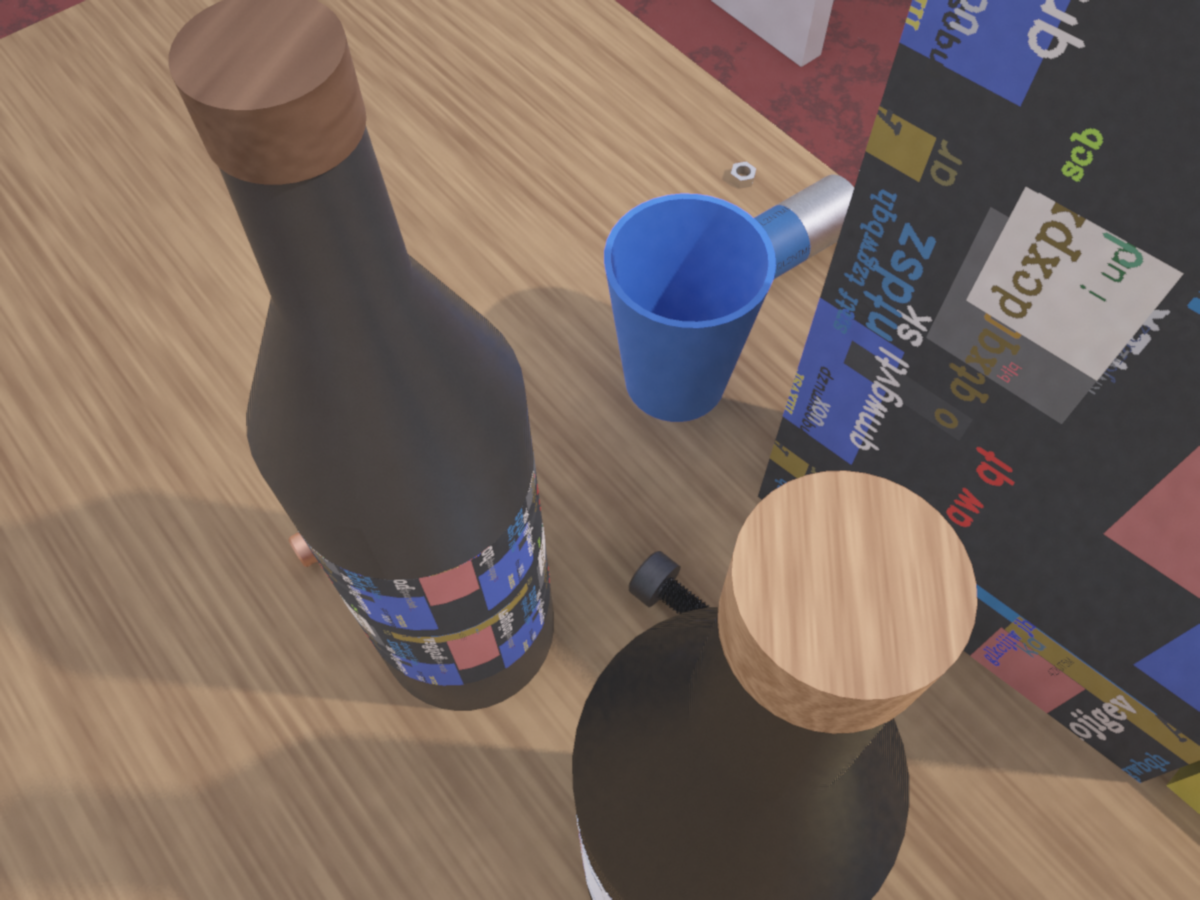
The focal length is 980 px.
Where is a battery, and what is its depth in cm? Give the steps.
Pixel: (806, 221)
Opposite edges: (792, 196), (822, 249)
Size in pixels = √((822 - 792)² + (249 - 196)²) = 61 px
Actual size ≈ 3.1 cm
Distance from the camera = focal length × actual size / size in pixels = 980 × 3.1 / 61 = 49.8 cm
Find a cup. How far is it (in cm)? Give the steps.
Pixel: (687, 283)
Opposite edges: (630, 395), (717, 198)
Size in pixels = √((717 - 630)² + (395 - 198)²) = 215 px
Actual size ≈ 10.1 cm
Distance from the camera = focal length × actual size / size in pixels = 980 × 10.1 / 215 = 46.0 cm
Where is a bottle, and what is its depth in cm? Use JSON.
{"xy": [371, 368], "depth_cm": 22.3}
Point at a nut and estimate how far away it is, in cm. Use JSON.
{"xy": [744, 170], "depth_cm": 55.8}
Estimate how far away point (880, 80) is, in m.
1.728
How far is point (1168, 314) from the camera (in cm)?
24.0
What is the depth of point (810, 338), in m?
0.348
